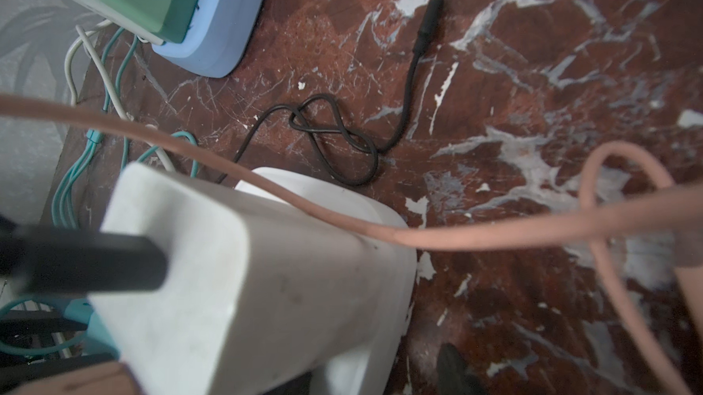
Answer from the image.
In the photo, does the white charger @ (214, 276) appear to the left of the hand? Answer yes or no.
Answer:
yes
